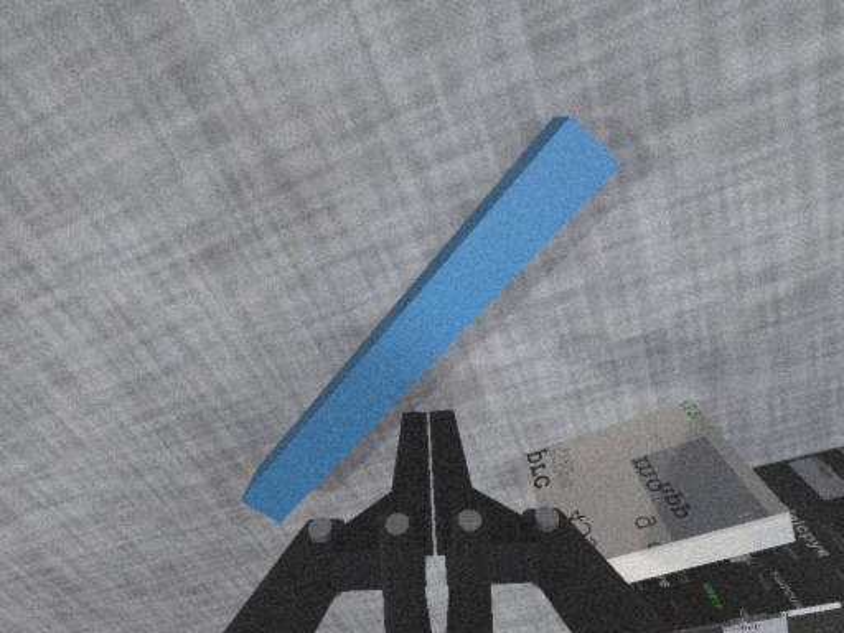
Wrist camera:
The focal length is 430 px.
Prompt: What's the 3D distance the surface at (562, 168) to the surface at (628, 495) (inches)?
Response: 4.5

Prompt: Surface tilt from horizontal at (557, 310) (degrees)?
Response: 0

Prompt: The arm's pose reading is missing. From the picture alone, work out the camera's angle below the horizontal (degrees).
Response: 65

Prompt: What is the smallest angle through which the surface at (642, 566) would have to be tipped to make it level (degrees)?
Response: 0

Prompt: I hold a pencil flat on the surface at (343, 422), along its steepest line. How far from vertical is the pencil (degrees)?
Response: 90

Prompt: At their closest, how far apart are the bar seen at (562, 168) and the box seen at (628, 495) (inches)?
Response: 2.7

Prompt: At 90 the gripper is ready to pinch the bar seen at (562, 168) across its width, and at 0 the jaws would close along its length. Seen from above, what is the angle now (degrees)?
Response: 49

